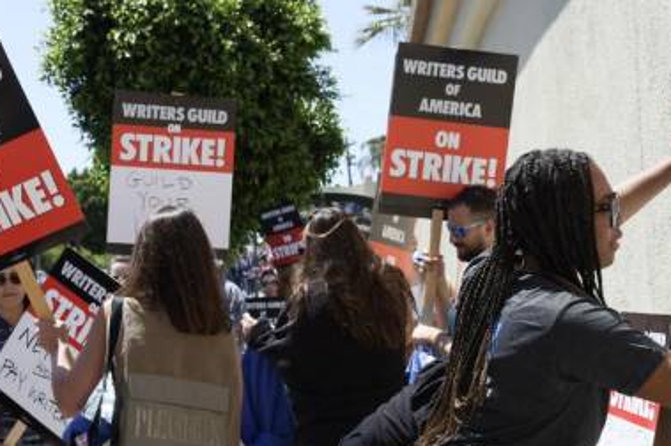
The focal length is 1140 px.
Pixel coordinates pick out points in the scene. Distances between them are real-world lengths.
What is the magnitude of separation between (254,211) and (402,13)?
18292 mm

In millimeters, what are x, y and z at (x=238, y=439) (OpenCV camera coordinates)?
(-312, 696, 3637)

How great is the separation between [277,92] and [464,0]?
178 inches

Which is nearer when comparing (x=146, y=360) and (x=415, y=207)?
(x=146, y=360)

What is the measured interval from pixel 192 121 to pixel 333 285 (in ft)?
6.61

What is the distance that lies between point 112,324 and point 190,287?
277 mm

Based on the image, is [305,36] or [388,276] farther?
[305,36]

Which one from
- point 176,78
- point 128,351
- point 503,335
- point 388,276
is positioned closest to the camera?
point 503,335

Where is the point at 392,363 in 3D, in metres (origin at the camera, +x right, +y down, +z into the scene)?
(0.21, 0.51, 4.15)

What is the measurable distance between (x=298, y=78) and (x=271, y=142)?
3.44 ft

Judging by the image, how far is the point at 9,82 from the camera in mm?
4491

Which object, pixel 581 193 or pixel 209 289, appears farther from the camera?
pixel 209 289

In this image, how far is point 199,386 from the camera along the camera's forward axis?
354cm

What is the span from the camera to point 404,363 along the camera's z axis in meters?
4.24

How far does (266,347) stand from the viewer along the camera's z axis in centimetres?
422

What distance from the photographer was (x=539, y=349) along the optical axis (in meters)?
2.23

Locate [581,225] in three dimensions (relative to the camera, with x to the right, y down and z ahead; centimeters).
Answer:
(50, 1, 237)

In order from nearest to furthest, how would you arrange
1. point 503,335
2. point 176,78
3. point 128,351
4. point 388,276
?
point 503,335 < point 128,351 < point 388,276 < point 176,78

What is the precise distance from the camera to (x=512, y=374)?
2264 mm

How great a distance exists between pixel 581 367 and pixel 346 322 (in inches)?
75.6

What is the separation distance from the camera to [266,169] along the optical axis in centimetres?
1384

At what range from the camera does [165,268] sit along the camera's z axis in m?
3.51

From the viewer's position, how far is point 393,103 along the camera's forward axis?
4811 mm
